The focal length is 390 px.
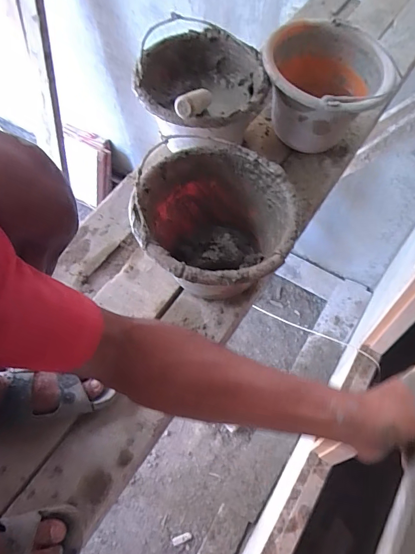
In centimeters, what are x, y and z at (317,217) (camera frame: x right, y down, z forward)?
(77.6, -41.5, 276.2)

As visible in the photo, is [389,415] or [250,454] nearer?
[389,415]

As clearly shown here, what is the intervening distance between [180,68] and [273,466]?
2.180 m

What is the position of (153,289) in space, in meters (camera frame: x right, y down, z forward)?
(-0.097, 0.024, 0.717)

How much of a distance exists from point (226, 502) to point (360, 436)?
228.4 centimetres

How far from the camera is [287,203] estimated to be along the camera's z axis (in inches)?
23.99

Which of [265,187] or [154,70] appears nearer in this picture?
[265,187]

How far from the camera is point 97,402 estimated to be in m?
0.584

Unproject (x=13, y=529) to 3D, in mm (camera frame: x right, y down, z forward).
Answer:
(-245, 321, 489)

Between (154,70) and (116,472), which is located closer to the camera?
(116,472)

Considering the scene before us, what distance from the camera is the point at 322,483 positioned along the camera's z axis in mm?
1468

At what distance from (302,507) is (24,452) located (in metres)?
1.270

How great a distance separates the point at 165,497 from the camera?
2318 millimetres

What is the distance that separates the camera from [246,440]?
240.7 cm

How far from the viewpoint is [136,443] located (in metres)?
0.574

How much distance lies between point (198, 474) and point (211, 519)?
26.2 centimetres

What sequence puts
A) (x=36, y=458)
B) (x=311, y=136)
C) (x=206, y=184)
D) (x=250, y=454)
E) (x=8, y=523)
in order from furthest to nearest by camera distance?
(x=250, y=454)
(x=311, y=136)
(x=206, y=184)
(x=36, y=458)
(x=8, y=523)

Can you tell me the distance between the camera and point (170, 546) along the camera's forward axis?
216.6 cm

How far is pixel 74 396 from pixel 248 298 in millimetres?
323

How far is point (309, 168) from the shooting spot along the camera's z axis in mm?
886

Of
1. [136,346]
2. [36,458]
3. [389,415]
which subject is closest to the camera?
[389,415]

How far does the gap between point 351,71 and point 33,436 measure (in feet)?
3.118

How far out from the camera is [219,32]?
843 millimetres
